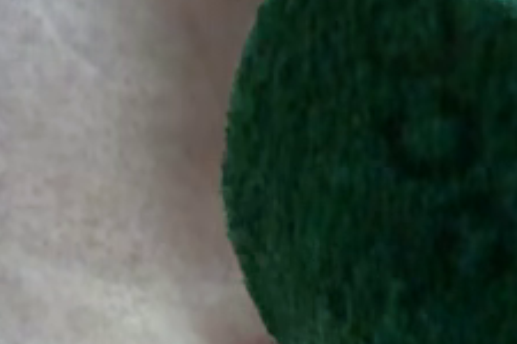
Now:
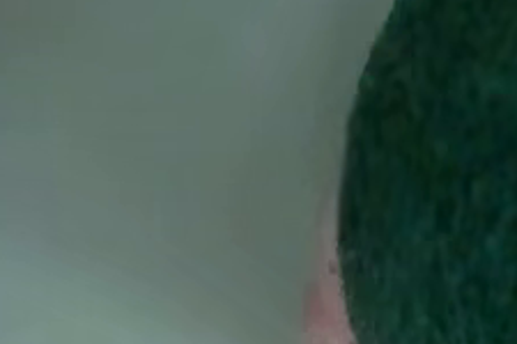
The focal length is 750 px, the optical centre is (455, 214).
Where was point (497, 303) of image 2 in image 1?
moved
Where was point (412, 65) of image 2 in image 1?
moved
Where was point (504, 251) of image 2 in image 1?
moved
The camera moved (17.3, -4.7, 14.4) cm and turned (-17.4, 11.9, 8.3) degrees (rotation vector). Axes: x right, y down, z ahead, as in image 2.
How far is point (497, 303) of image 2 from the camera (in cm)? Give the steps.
In image 1: it moved, so can't triangulate
Depth ≈ 7.6 cm
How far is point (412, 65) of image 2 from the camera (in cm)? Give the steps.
In image 1: it moved, so can't triangulate
Depth ≈ 8.2 cm
